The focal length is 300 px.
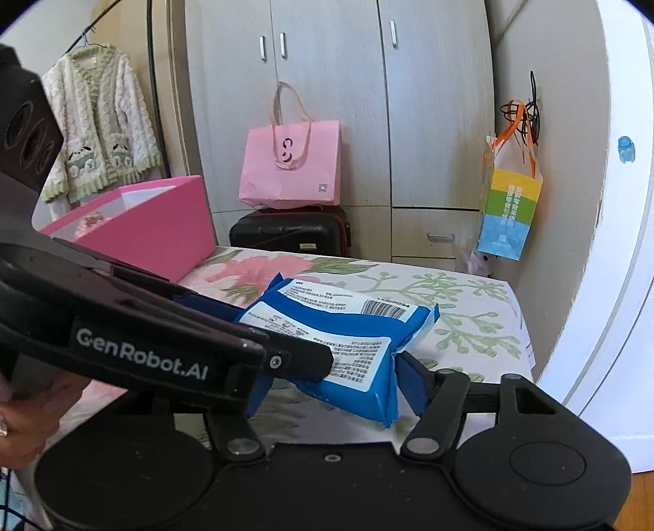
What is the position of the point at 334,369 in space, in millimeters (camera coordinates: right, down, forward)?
(1, 35, 128)

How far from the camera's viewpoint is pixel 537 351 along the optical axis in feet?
1.548

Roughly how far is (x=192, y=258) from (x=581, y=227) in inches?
21.72

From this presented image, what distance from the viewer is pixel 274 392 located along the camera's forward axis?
196 millimetres

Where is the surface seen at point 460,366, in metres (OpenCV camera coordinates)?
(0.094, 0.056, 0.203)

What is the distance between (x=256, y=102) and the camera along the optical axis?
0.869 metres

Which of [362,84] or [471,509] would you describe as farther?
[362,84]

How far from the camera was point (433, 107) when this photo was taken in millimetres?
783

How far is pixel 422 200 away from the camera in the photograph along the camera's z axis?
957 mm

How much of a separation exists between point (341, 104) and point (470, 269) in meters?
0.677

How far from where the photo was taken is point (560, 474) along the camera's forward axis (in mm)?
36

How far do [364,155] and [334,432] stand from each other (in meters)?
0.917

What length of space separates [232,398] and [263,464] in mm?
30

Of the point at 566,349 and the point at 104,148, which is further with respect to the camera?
the point at 104,148

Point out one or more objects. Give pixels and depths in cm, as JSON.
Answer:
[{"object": "open pink box", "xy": [155, 229], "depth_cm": 29.0}, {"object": "pink bag", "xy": [290, 172], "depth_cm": 85.7}, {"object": "black suitcase", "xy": [286, 233], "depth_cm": 86.6}, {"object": "bed", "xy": [470, 311], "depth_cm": 25.9}]

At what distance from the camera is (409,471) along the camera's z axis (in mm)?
48

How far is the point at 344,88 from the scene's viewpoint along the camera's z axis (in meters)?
0.806

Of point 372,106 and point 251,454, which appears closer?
point 251,454
